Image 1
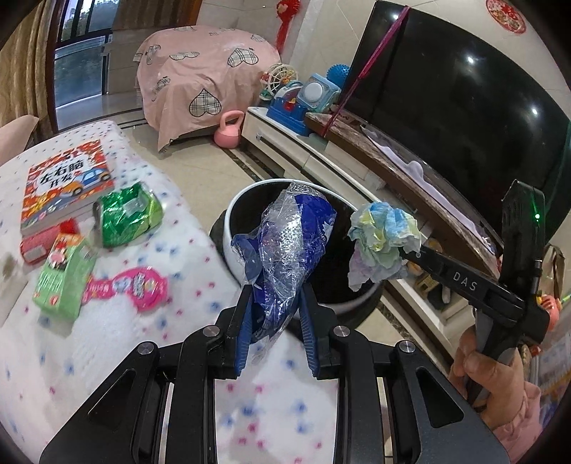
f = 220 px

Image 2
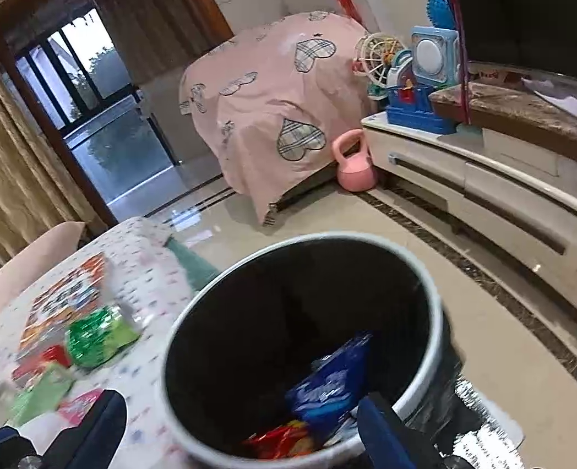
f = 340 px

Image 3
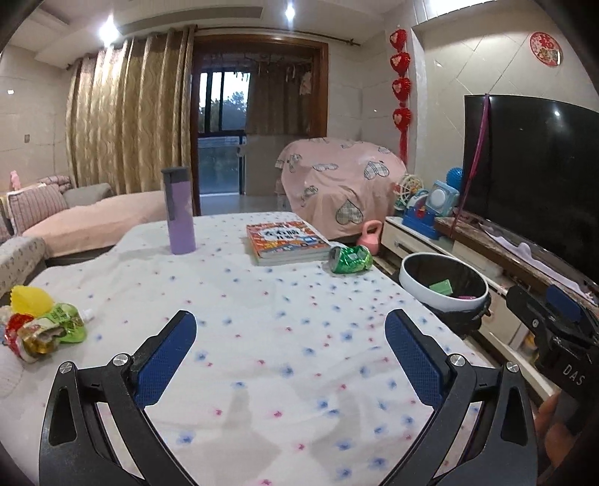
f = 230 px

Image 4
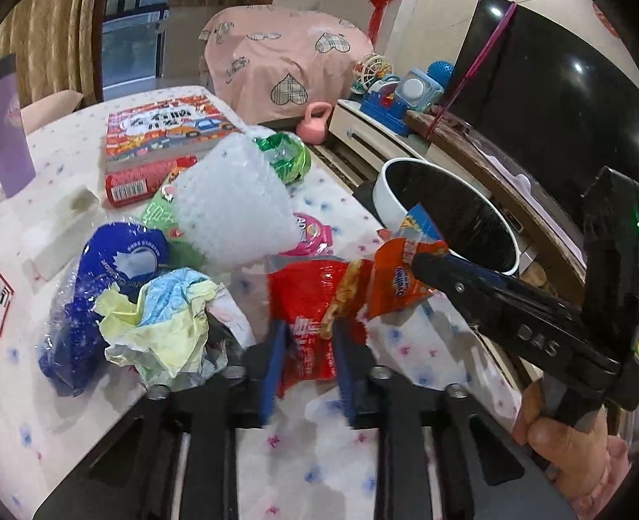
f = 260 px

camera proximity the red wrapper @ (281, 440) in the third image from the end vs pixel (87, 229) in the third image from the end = The red wrapper @ (281, 440) in the third image from the end.
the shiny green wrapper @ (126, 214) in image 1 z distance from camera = 20.7 centimeters.
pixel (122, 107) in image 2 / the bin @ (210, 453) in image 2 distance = 384.7 centimeters.
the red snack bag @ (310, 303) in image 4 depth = 10.8 centimeters.
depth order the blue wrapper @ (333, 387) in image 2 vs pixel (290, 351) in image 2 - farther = Pixel (290, 351) in image 2.
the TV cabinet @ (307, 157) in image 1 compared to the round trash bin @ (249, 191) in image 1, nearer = The round trash bin.
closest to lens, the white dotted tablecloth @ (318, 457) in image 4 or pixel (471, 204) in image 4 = The white dotted tablecloth @ (318, 457) in image 4.
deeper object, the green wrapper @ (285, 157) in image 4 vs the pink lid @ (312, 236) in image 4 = The green wrapper.
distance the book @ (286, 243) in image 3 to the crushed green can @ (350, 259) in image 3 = 14.5 centimeters.
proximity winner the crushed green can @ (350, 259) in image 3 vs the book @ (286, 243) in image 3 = The crushed green can.
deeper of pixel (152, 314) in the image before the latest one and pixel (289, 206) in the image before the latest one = Pixel (289, 206) in the image before the latest one.
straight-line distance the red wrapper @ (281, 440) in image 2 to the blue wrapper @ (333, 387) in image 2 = 6.6 centimeters.
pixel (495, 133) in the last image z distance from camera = 78.6 centimeters.
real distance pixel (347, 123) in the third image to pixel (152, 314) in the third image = 262.7 centimeters.
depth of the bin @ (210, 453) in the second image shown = 14.7 centimeters.
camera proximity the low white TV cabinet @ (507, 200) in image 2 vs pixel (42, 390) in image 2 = Pixel (42, 390) in image 2.
